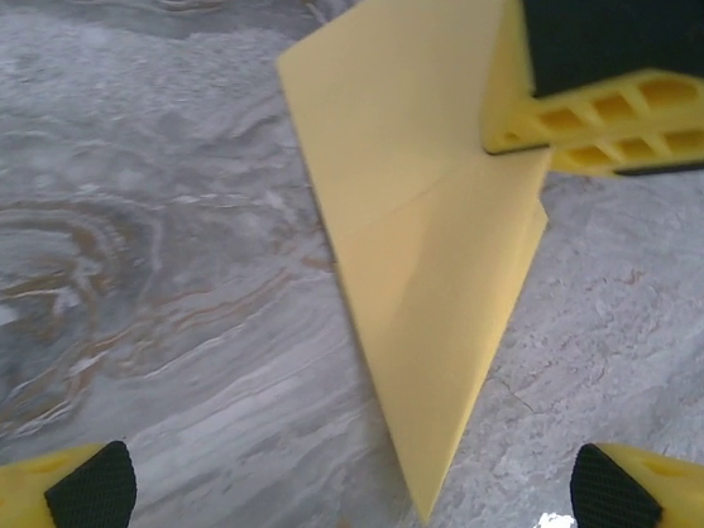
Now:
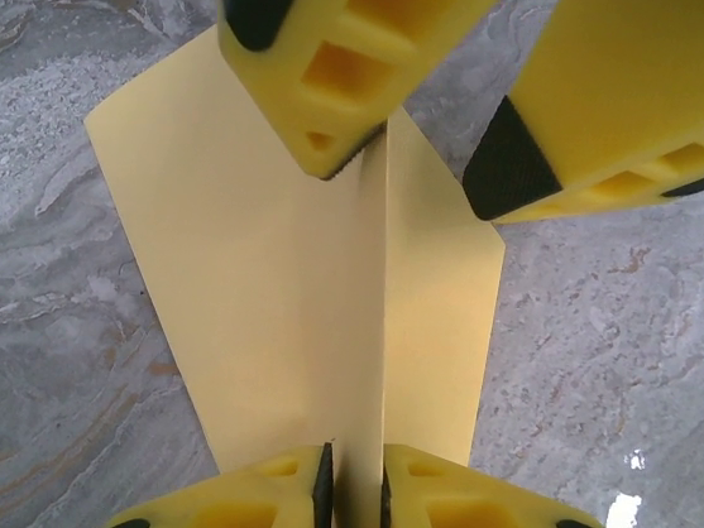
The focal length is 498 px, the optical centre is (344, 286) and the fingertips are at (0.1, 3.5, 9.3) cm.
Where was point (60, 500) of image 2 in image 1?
[237, 327]
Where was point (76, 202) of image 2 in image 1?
[260, 136]
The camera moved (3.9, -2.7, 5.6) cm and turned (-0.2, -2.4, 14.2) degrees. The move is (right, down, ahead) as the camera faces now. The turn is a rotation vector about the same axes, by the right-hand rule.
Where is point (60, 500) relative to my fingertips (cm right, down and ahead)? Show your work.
In image 1: (237, 327)
Lens distortion: small
With the camera's turn undone = (237, 327) rotated by (0.2, 2.4, -14.2) degrees = (271, 347)
Disparity in x = 271 − 60 = 211 px
Pixels from centre = 271 − 344 = -73 px
Depth = (focal length × move right − pixels from centre × move ahead) / disparity = (498 × 3.9 − (-73) × 5.6) / 211 = (1942.2 − (-408.8)) / 211 = 2351 / 211 = 11.1 cm
Right of the camera = (x − centre x) × depth / focal length = (60 − 344) × 11.1 / 498 = -6.3 cm
Down from the camera = (y − centre y) × depth / focal length = (500 − 286) × 11.1 / 498 = 4.8 cm
From the fingertips = (right, down, depth) − fingertips = (-6.3, 4.8, 11.1) − (0.1, 3.5, 9.3) = (-6.4, 1.3, 1.8) cm
Is that point where the fingertips would close? no
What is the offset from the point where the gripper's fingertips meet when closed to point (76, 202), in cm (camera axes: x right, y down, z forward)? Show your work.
In image 1: (260, 136)
Lens distortion: small
With the camera's turn undone = (260, 136) rotated by (0.2, 2.4, -14.2) degrees = (247, 158)
Disparity in x = 247 − 76 = 171 px
Pixels from centre = 247 − 344 = -97 px
Depth = (focal length × move right − pixels from centre × move ahead) / disparity = (498 × 3.9 − (-97) × 5.6) / 171 = (1942.2 − (-543.2)) / 171 = 2485.4 / 171 = 14.5 cm
Right of the camera = (x − centre x) × depth / focal length = (76 − 344) × 14.5 / 498 = -7.8 cm
Down from the camera = (y − centre y) × depth / focal length = (202 − 286) × 14.5 / 498 = -2.4 cm
From the fingertips = (right, down, depth) − fingertips = (-7.8, -2.4, 14.5) − (0.1, 3.5, 9.3) = (-7.9, -5.9, 5.2) cm
Is that point where the fingertips would close? no
